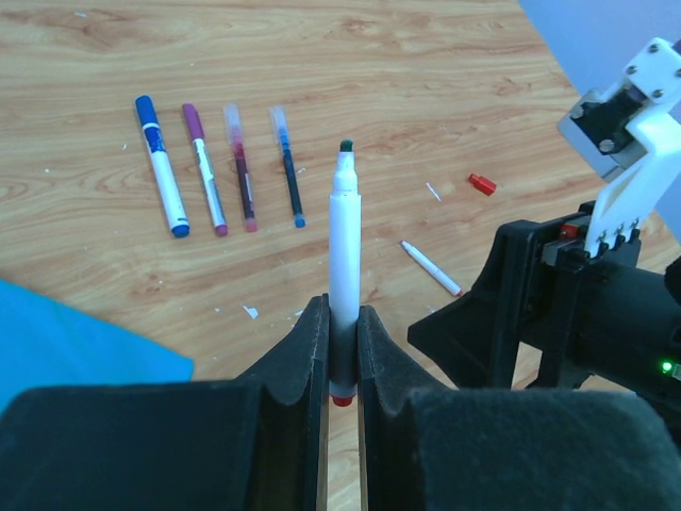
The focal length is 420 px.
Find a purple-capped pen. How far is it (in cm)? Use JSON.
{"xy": [193, 119], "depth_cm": 39.8}
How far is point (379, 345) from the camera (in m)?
0.102
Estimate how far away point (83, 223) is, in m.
0.338
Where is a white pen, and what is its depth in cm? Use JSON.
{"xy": [344, 201], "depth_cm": 11.5}
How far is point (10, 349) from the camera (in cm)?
26.4
